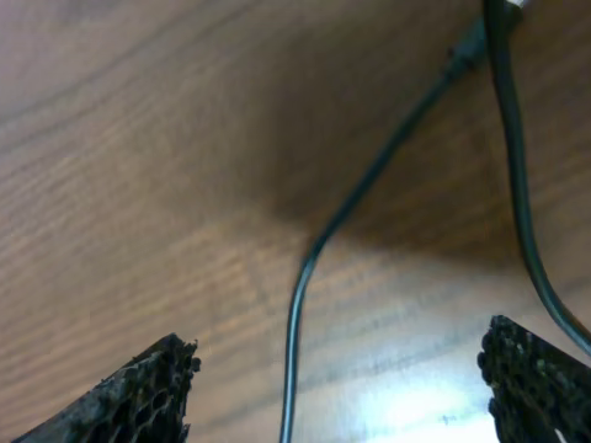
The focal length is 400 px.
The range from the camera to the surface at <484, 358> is 8.9 cm.
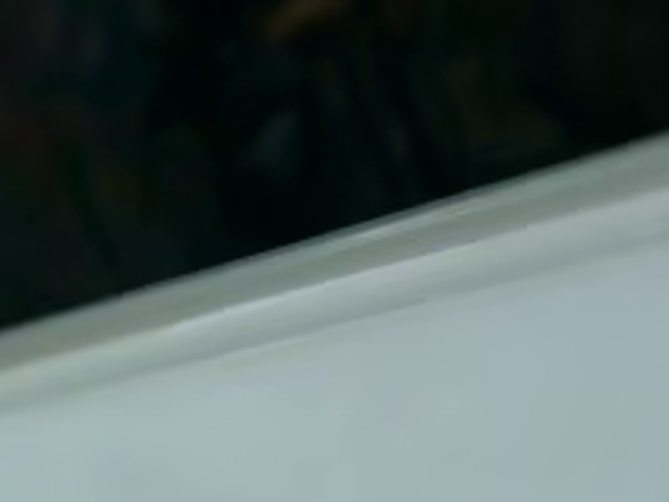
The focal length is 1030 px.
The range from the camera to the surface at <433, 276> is 49.5 cm.
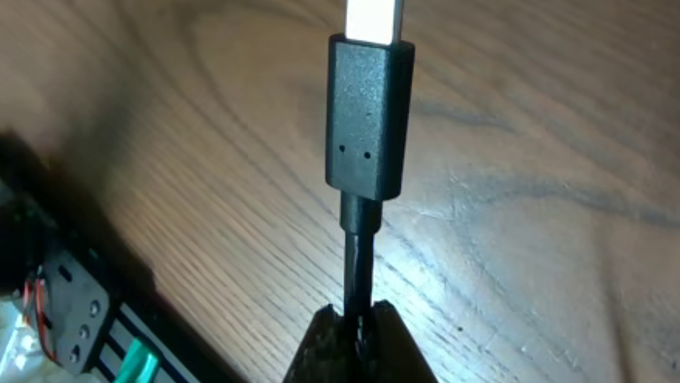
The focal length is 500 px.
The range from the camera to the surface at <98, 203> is 35.1 cm.
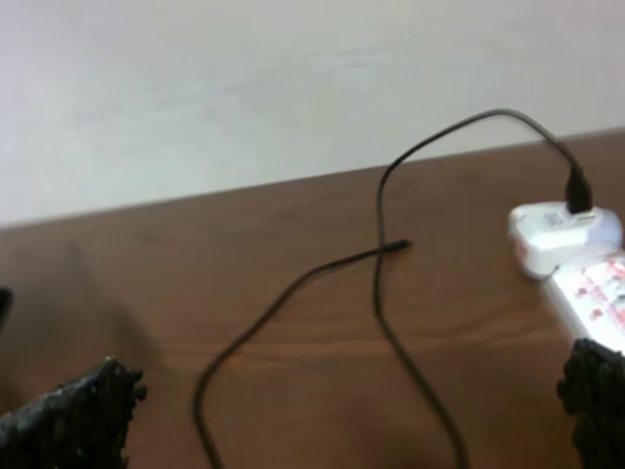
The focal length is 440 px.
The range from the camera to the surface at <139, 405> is 32.9 cm.
